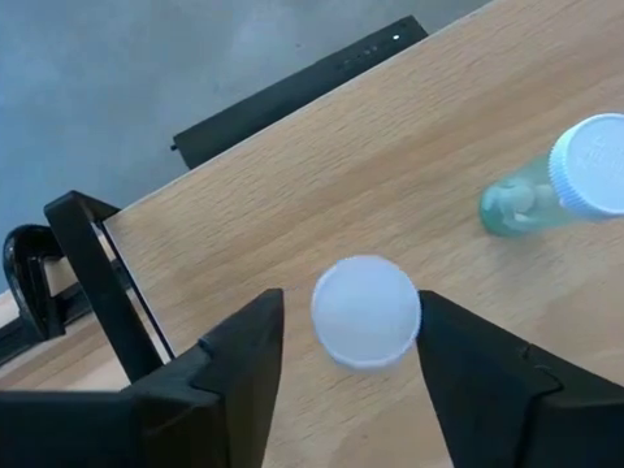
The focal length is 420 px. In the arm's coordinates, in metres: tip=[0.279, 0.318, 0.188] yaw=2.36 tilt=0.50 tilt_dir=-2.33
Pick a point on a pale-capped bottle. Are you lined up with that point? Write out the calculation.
Pale-capped bottle: pixel (365, 311)
Where the gripper would land: (357, 311)
Gap right in the picture ≈ 0.001 m
Gap up in the picture ≈ 0.001 m
Picture right, in the arm's axes = (cos(yaw), sin(yaw)) = (cos(2.36), sin(2.36)) = (-0.710, 0.704)
Picture up, in the arm's axes = (-sin(yaw), cos(yaw)) = (-0.704, -0.710)
Move = gap right × picture right + gap up × picture up = 0.001 × (-0.710, 0.704) + 0.001 × (-0.704, -0.710) = (-0.001, 0.000) m
New position = tip + move = (0.279, 0.318) + (-0.001, 0.000) = (0.278, 0.318) m
Length of the move = √((-0.001)² + 0.000²) = 0.001 m
Lined up (within 0.02 m)? 0.001 < 0.02, so yes
